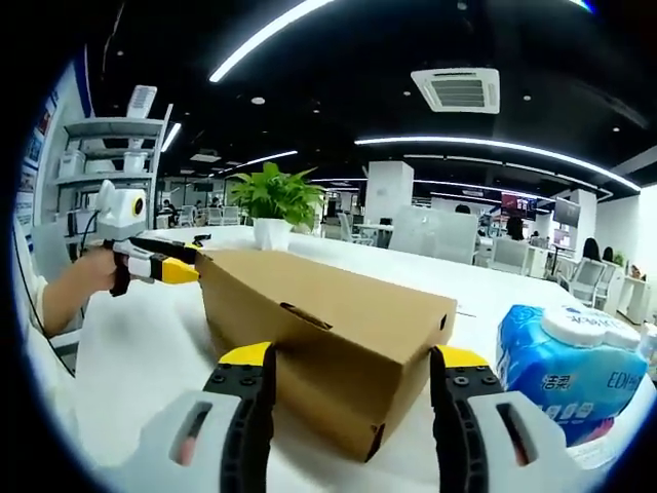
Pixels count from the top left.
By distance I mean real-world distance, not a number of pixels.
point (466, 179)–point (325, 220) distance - 12.8 ft
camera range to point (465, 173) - 15.6 ft
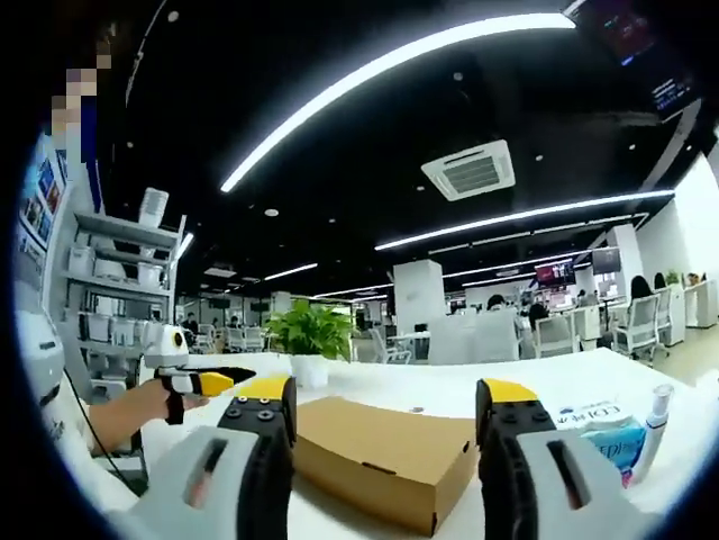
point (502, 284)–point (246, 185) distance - 18.0 ft
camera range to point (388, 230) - 13.2 ft
